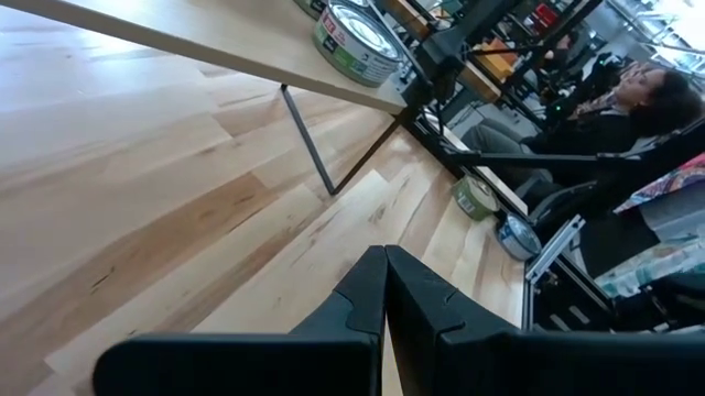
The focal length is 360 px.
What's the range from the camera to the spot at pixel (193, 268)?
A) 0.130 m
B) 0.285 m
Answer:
B
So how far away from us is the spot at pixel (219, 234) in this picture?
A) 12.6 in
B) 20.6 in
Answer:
A
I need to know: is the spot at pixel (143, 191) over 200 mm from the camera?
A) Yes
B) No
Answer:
A
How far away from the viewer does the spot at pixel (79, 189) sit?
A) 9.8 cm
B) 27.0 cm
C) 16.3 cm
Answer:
B
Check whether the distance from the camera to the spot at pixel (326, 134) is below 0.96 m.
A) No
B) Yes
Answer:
B
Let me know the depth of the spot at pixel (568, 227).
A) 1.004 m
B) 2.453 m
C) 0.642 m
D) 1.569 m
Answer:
C
